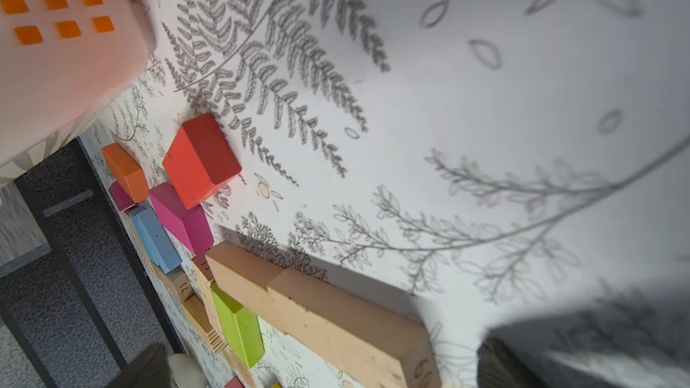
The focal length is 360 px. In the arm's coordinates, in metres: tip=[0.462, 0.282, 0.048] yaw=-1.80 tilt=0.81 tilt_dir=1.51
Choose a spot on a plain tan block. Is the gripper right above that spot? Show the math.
Plain tan block: at (363, 338)
Spot straight below the gripper: (399, 284)
Gap right in the picture: about -0.002 m
Gap up in the picture: about -0.015 m
Picture right, in the arm's axes = (cos(yaw), sin(yaw)) = (cos(-1.80), sin(-1.80)) = (-0.227, -0.974)
Picture up, in the arm's axes = (-sin(yaw), cos(yaw)) = (0.974, -0.227)
Move = gap right * picture right + gap up * picture up = -0.002 * (-0.227, -0.974) + (-0.015) * (0.974, -0.227) = (-0.014, 0.005) m
New position = tip + move = (0.462, 0.282) + (-0.014, 0.005) = (0.448, 0.287) m
Length of the move = sqrt((-0.014)^2 + 0.005^2) = 0.015 m
Lined up (within 0.02 m)? 0.015 < 0.02, so yes
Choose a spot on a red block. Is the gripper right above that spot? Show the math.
Red block: at (202, 164)
Spot straight below the gripper: (399, 284)
Gap right in the picture: about -0.093 m
Gap up in the picture: about 0.004 m
Picture right, in the arm's axes = (cos(yaw), sin(yaw)) = (cos(-1.80), sin(-1.80)) = (-0.227, -0.974)
Picture up, in the arm's axes = (-sin(yaw), cos(yaw)) = (0.974, -0.227)
Move = gap right * picture right + gap up * picture up = -0.093 * (-0.227, -0.974) + 0.004 * (0.974, -0.227) = (0.025, 0.090) m
New position = tip + move = (0.462, 0.282) + (0.025, 0.090) = (0.487, 0.372) m
Length of the move = sqrt(0.025^2 + 0.090^2) = 0.093 m
Lined up (within 0.02 m)? 0.093 >= 0.02, so no
